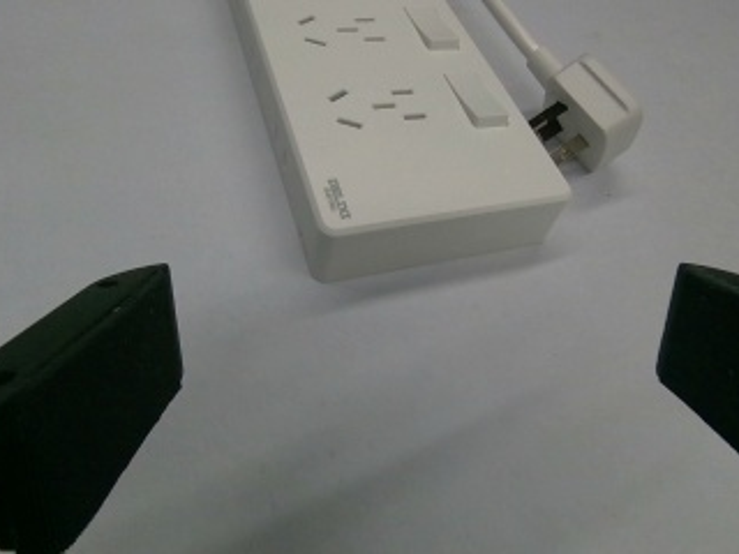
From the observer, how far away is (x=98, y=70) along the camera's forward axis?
19.3 cm

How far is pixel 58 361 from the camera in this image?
0.209 ft

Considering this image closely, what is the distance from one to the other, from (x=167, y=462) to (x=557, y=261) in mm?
137

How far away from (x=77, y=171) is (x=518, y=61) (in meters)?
0.20

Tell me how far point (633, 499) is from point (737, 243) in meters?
0.12

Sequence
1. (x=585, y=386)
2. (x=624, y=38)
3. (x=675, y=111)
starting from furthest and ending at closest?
1. (x=624, y=38)
2. (x=675, y=111)
3. (x=585, y=386)

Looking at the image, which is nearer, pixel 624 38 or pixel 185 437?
pixel 185 437

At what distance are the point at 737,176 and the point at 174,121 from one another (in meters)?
0.24

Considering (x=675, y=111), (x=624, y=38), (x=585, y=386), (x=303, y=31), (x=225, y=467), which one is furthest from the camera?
(x=624, y=38)

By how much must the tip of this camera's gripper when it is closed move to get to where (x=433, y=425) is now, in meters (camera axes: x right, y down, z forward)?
(0.004, 0.039, 0.026)

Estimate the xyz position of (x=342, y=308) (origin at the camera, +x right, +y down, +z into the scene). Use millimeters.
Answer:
(-8, 9, 153)

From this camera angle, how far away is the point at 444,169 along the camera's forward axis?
15.8 centimetres

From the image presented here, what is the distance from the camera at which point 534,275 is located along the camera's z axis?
0.17 metres

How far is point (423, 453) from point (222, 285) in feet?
0.25

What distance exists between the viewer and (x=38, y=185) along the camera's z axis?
0.16 meters

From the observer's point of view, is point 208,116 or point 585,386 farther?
point 208,116

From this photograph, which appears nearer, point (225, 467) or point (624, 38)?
point (225, 467)

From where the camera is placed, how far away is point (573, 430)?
0.14 m

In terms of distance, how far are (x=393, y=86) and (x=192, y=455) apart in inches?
5.25

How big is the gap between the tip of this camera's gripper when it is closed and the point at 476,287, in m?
0.06

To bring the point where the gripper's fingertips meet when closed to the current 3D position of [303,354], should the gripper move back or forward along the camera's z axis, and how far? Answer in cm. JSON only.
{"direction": "forward", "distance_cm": 3.2}

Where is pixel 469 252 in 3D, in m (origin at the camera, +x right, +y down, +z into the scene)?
(0.034, -0.008, 0.167)

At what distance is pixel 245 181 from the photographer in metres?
0.17

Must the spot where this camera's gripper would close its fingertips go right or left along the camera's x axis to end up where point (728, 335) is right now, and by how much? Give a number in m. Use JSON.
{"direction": "right", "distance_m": 0.043}

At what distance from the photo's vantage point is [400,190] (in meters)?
0.15

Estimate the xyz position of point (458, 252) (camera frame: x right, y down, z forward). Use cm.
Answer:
(2.9, -0.8, 16.5)

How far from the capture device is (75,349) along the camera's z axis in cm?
6.6
